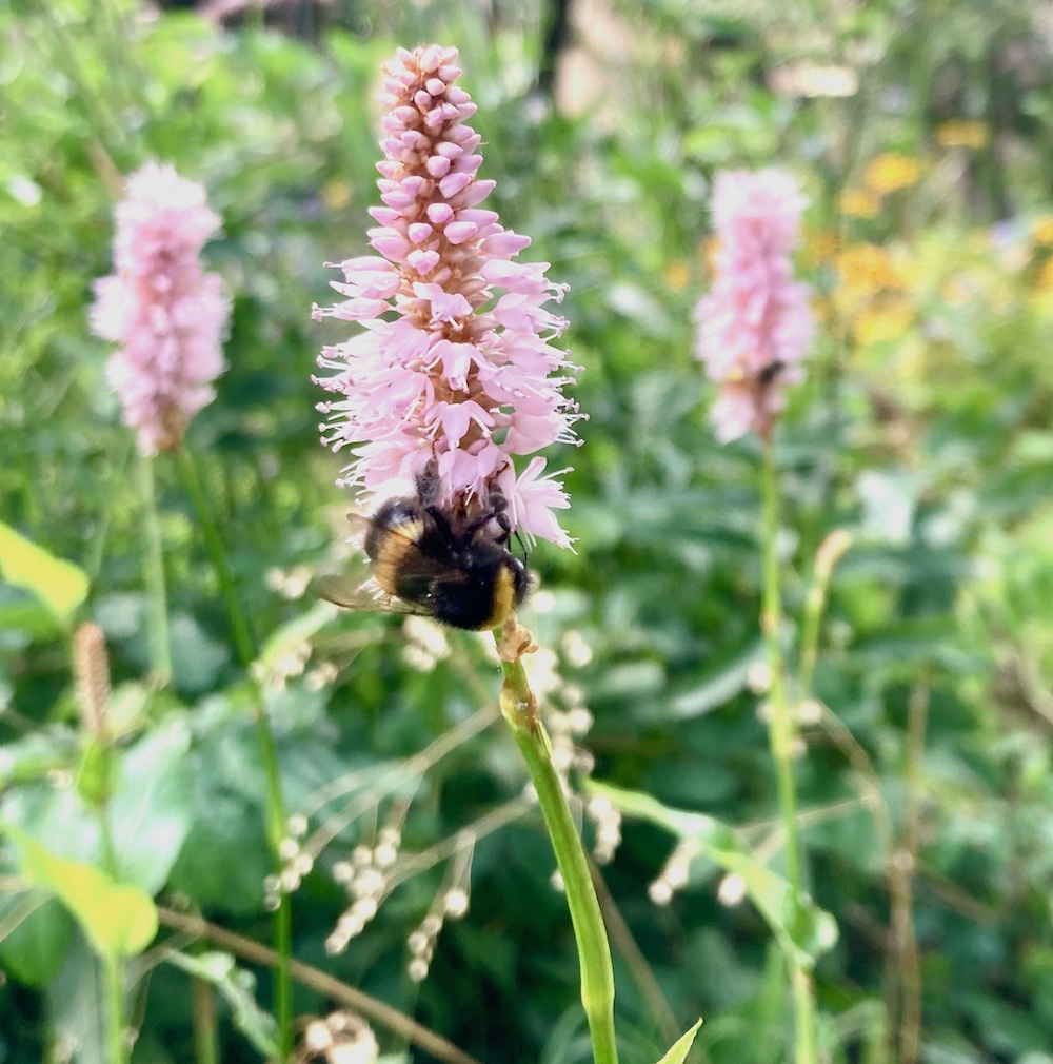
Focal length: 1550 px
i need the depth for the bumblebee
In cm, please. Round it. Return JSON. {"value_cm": 15}
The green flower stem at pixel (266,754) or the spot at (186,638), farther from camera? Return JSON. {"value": "spot at (186,638)"}
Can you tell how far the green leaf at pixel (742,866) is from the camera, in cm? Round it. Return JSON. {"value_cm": 17}
